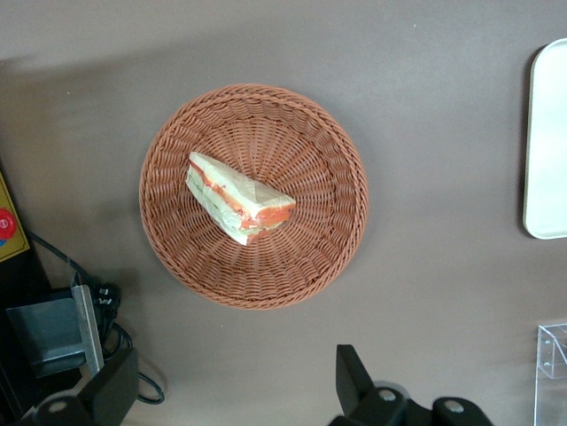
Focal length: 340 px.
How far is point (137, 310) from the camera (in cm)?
53.9
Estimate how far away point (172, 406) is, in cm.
58.6
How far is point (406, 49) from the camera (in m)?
0.441
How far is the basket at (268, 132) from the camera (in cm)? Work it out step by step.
Actual size ≈ 28.6 cm
Edges: (140, 197), (367, 197)
Size in the image = 367 - 140 = 227 px
Depth = focal length * actual size / size in the image = 340 * 28.6 / 227 = 42.8 cm
